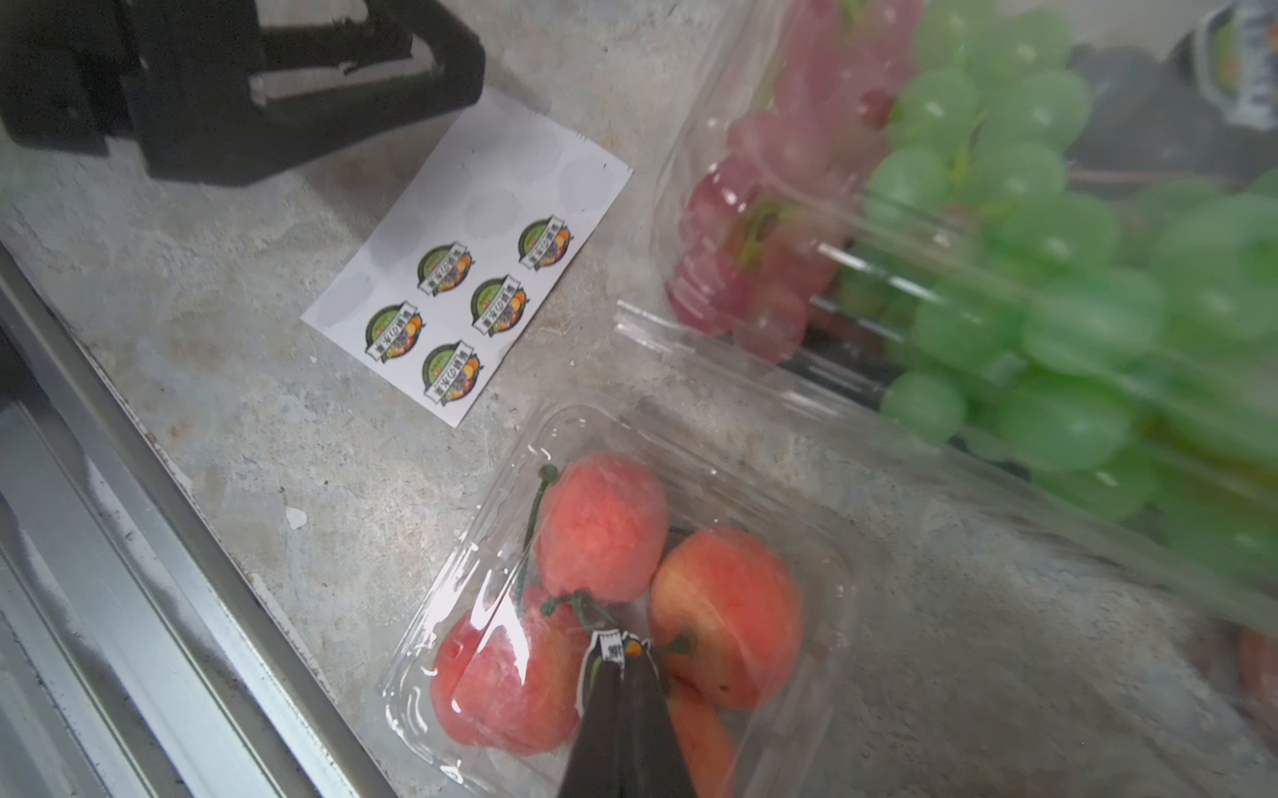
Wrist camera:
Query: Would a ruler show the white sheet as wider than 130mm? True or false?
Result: False
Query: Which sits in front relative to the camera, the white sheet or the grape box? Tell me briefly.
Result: I'd say the grape box.
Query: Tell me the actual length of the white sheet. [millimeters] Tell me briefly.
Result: Approximately 121mm.
